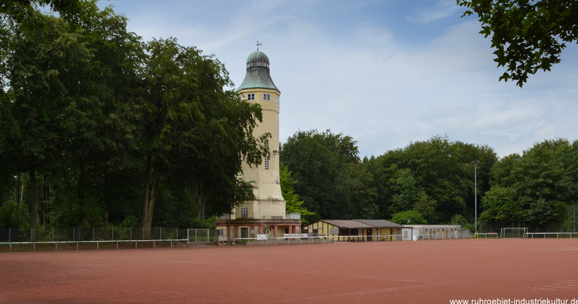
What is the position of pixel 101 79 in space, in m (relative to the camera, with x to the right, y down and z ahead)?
(-12.55, -4.87, 38.25)

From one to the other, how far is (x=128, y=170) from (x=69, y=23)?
864 inches

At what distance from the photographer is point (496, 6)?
10.7 m

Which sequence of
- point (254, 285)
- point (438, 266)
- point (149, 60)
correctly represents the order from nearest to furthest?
point (254, 285) < point (438, 266) < point (149, 60)

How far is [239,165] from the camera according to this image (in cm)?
4589

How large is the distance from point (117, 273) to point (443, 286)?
935 cm

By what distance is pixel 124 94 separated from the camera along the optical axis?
131 ft

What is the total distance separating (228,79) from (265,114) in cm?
1412

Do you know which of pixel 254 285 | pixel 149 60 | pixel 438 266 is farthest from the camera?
pixel 149 60

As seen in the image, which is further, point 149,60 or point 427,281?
point 149,60

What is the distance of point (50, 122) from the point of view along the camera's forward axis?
33.9 metres

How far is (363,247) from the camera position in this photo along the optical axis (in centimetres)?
4300

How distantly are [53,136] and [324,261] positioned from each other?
59.9ft

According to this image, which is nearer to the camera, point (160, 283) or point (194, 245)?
point (160, 283)

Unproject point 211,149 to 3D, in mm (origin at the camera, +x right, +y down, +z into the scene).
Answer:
(-5309, -149, 39045)

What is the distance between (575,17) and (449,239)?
217 feet

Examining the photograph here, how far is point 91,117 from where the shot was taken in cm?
3471

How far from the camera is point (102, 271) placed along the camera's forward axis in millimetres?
17629

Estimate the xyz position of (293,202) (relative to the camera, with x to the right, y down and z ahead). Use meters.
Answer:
(0.58, 6.30, 71.68)

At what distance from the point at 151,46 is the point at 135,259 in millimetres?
20624

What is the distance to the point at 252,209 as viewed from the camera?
194 ft

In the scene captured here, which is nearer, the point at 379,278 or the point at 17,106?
the point at 379,278

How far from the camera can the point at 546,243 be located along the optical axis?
54031mm
